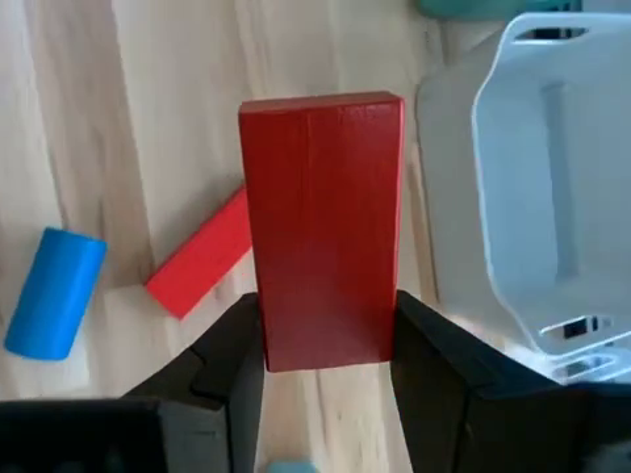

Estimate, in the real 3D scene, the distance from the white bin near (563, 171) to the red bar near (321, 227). 34.3 cm
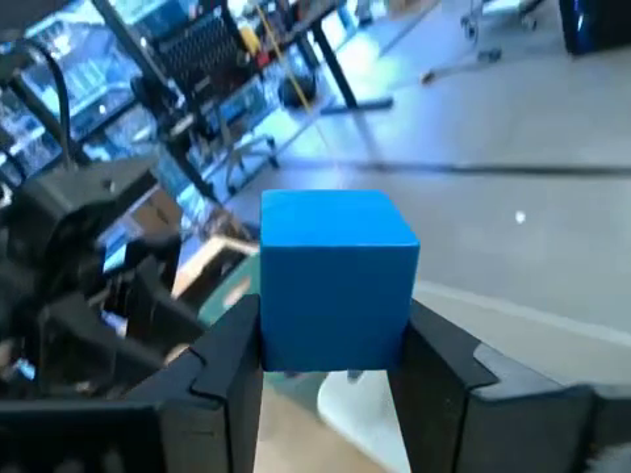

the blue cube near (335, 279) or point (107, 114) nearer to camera the blue cube near (335, 279)
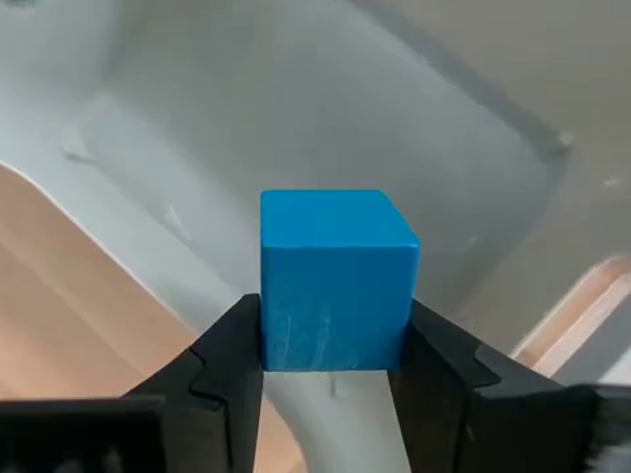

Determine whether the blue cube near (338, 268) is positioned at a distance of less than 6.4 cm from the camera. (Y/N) N
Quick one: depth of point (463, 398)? 6.3 cm
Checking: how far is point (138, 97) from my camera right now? 18.8 cm
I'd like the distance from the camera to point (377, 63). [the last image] 18.5 cm
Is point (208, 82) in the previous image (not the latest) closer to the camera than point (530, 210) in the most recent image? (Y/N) N
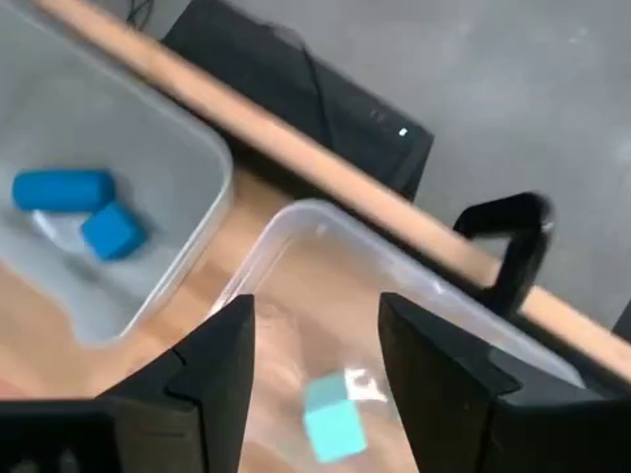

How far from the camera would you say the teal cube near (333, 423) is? 24.8 cm
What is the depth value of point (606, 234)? 120.3 cm
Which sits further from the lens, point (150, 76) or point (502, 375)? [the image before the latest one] point (150, 76)
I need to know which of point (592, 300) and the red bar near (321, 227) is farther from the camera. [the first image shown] point (592, 300)
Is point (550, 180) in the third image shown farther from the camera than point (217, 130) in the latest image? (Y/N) N
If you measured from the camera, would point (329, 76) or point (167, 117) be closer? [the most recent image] point (167, 117)
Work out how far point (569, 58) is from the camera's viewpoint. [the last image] 123.4 cm
